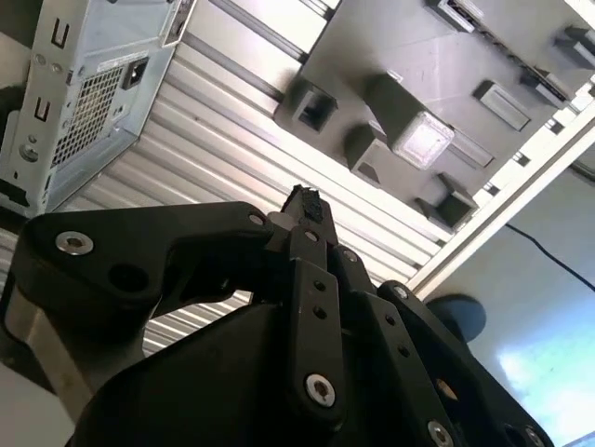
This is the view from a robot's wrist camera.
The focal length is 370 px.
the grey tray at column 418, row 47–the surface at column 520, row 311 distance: 64.0 inches.
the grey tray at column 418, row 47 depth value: 12.1 inches.
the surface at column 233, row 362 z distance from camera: 2.7 inches.
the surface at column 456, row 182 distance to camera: 14.5 inches.
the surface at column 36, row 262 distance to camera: 2.5 inches.
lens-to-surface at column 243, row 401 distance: 2.4 inches.
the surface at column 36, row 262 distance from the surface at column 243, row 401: 1.7 inches.
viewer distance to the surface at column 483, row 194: 15.3 inches.
